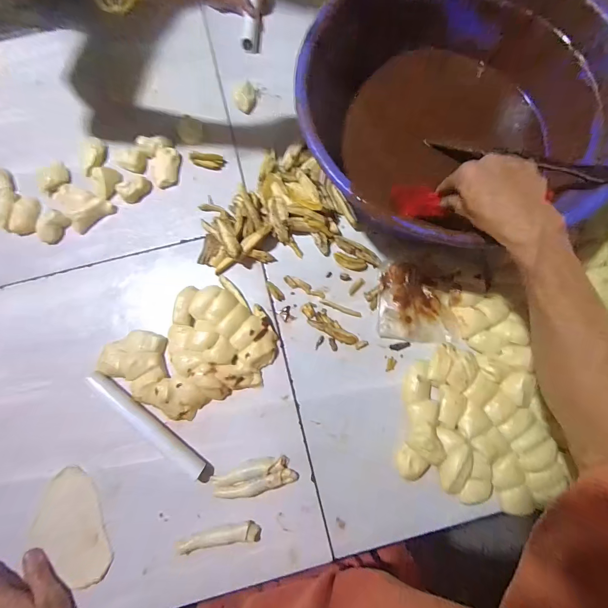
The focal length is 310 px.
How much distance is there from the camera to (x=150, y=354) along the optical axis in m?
0.464

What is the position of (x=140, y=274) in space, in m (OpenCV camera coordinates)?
(-0.266, -0.048, 0.514)

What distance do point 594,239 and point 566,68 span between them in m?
0.252

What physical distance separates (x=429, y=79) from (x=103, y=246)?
0.609 m

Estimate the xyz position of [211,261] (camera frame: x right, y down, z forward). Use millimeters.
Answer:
(-147, -68, 503)

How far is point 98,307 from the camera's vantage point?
1.633 ft

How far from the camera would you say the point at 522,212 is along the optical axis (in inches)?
11.80

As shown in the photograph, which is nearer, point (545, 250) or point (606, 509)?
point (606, 509)

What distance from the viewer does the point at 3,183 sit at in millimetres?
531

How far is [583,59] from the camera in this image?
1.425ft

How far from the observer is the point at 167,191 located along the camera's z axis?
535mm

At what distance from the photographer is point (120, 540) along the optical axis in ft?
1.396

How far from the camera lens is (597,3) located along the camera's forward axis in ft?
1.342

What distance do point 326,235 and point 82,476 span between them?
0.497 meters

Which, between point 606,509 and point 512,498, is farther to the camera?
point 512,498

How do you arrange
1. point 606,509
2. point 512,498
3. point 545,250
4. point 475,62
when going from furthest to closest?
point 475,62, point 512,498, point 545,250, point 606,509

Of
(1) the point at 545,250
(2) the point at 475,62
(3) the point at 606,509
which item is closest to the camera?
(3) the point at 606,509

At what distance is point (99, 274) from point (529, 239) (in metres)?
0.576

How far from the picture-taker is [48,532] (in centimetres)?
42.3

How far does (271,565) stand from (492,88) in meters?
0.782

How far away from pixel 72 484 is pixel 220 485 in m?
0.210

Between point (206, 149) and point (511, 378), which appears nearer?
point (511, 378)

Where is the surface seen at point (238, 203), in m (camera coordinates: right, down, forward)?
(-0.103, -0.158, 0.494)
